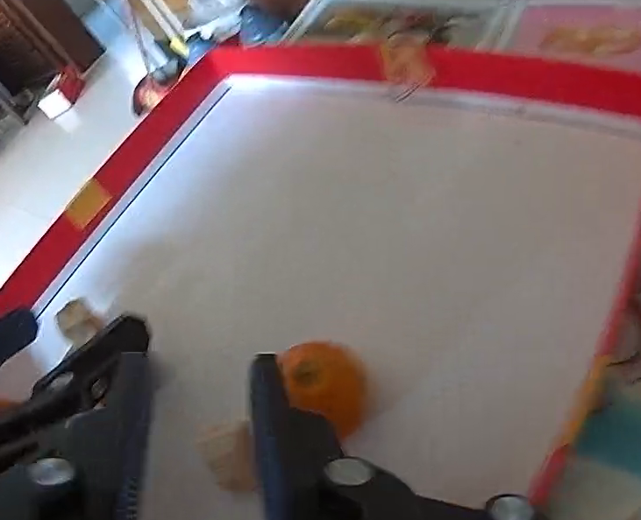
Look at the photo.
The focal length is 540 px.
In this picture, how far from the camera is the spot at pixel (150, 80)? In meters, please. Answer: Approximately 2.176 meters.
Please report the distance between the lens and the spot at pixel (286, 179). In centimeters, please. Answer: About 25.2 centimeters from the camera.
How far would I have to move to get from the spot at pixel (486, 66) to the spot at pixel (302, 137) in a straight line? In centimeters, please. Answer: roughly 10.0 centimeters
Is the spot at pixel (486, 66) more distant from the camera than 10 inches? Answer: No
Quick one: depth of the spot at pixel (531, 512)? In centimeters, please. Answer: Close to 7.2 centimeters.
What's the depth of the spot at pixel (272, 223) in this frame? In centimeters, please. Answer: 23.9 centimeters or so.
